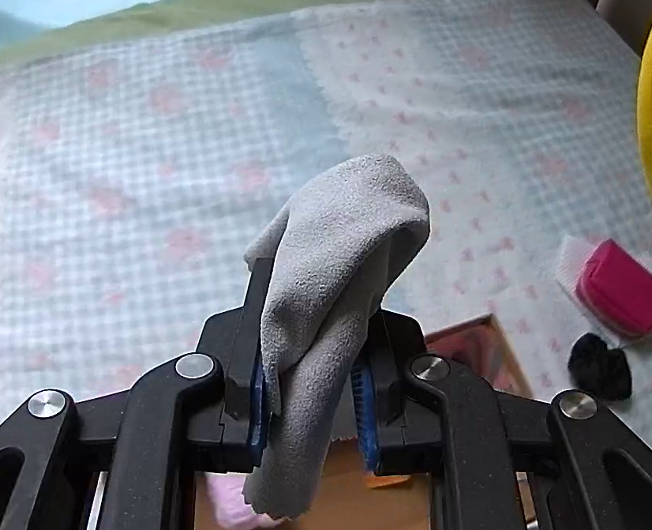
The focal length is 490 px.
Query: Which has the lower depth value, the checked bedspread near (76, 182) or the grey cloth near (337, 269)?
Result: The grey cloth
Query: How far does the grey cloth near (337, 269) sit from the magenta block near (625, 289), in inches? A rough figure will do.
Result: Roughly 18 in
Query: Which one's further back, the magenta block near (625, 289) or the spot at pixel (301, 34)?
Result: The spot at pixel (301, 34)
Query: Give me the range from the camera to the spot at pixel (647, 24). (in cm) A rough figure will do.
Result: Roughly 73 cm
